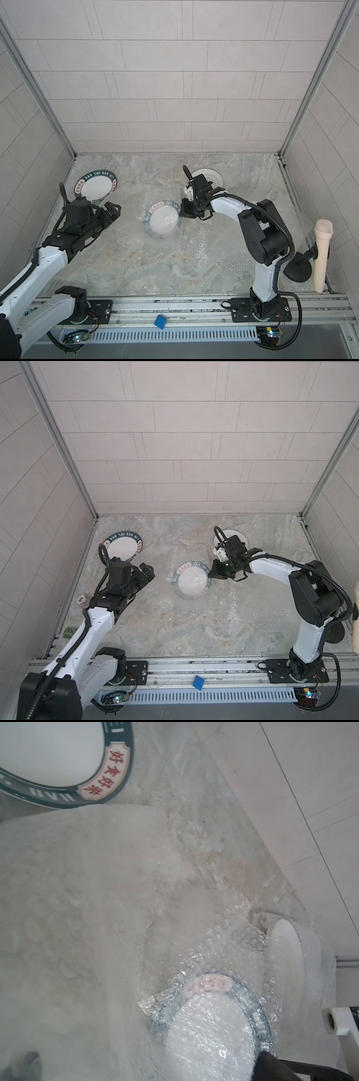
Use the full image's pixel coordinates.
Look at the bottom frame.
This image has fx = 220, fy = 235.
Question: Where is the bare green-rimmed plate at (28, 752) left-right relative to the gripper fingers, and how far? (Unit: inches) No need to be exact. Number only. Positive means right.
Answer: -4

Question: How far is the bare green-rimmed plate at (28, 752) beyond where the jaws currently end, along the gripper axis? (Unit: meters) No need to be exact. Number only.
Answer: 0.16

